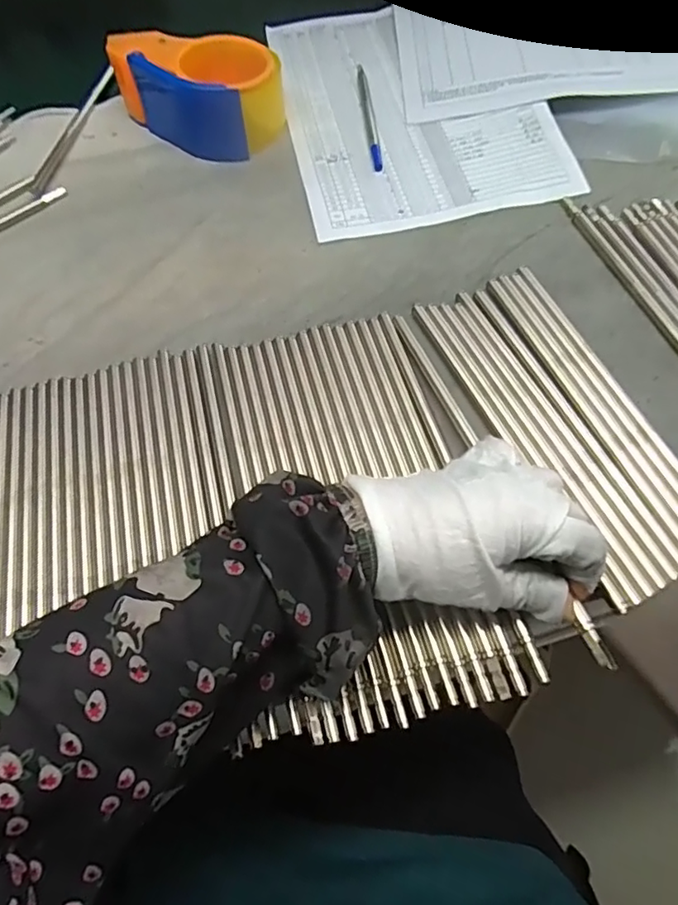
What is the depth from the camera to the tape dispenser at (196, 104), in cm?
47.3
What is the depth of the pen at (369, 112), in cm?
48.2
